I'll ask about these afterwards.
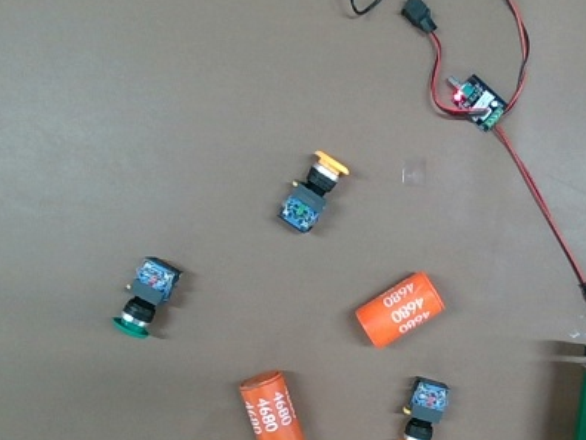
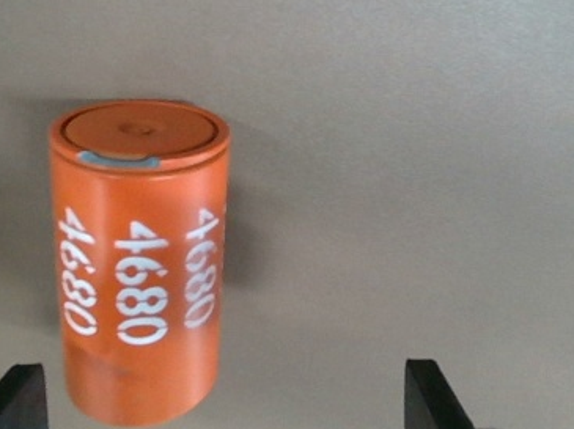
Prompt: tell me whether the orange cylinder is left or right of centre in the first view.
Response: Right

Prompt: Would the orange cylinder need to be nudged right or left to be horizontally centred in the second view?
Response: Right

